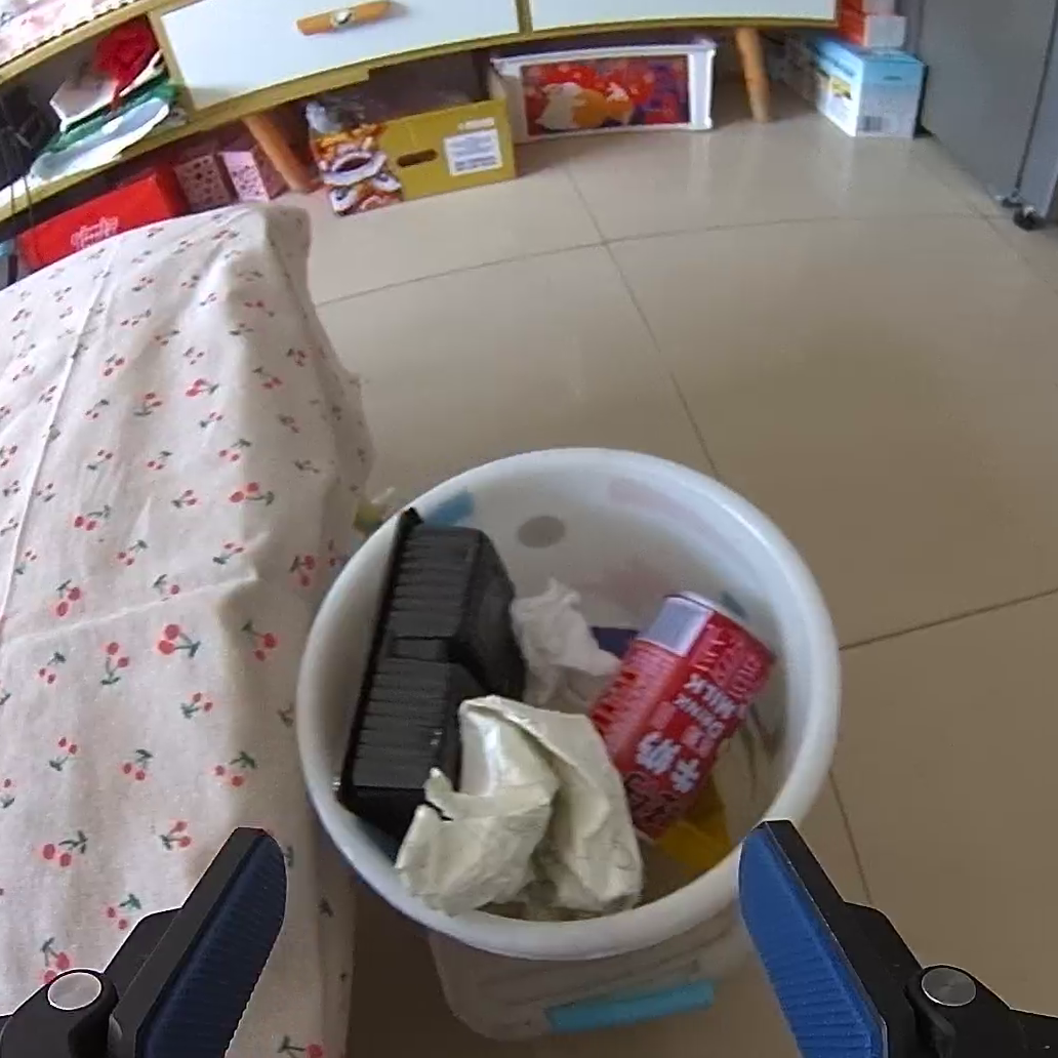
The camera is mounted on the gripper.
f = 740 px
(1) Need the farther of the red can at x=684, y=686 and the white trash bin at x=627, y=529 from the camera.
Solution: The white trash bin
(2) Give your best guess for how wide the white tissue at x=536, y=829 is.
Solution: 63 mm
(3) Estimate the real-world distance between the white trash bin at x=627, y=529 and the red can at x=684, y=686.
Solution: 83 mm
